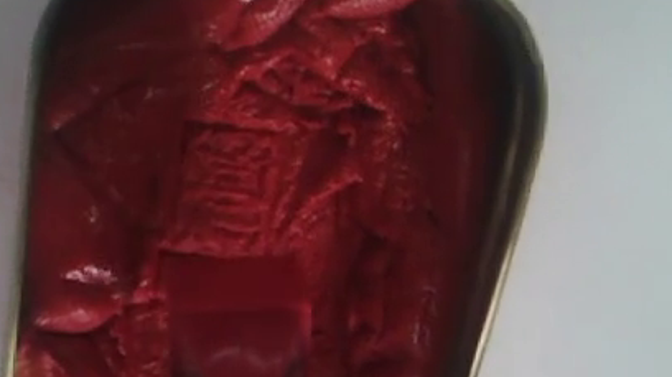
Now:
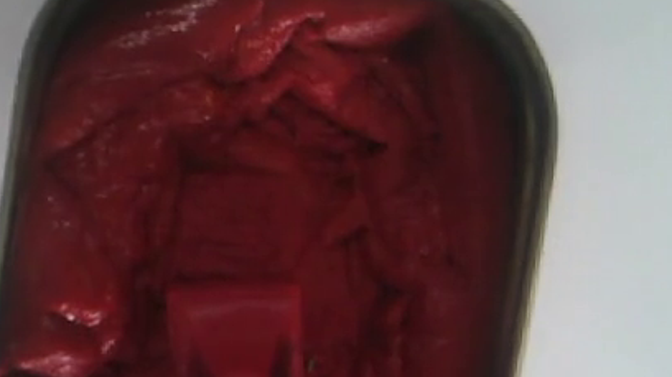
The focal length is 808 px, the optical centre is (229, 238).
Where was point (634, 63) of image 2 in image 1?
[637, 20]
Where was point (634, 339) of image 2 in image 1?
[648, 305]
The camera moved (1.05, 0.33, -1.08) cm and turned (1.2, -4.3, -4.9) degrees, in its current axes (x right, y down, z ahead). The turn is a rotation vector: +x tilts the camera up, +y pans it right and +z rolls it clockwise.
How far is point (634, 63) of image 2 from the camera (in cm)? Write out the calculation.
In image 1: (637, 20)
Lens distortion: small
With the camera's turn undone = (637, 20) rotated by (-1.2, 4.3, 4.9) degrees = (731, 69)
Disparity in x = 731 - 634 = 97 px
Pixels from centre = 731 - 229 = 502 px
Depth = (focal length * move right - pixels from centre * move ahead) / disparity = (808 * 1.05 - 502 * (-1.08)) / 97 = (848.4 - (-542.16)) / 97 = 1390.56 / 97 = 14.3 cm
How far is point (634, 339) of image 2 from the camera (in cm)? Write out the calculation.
In image 1: (648, 305)
Lens distortion: small
With the camera's turn undone = (648, 305) rotated by (-1.2, 4.3, 4.9) degrees = (721, 365)
Disparity in x = 721 - 634 = 87 px
Pixels from centre = 721 - 229 = 492 px
Depth = (focal length * move right - pixels from centre * move ahead) / disparity = (808 * 1.05 - 492 * (-1.08)) / 87 = (848.4 - (-531.36)) / 87 = 1379.76 / 87 = 15.9 cm
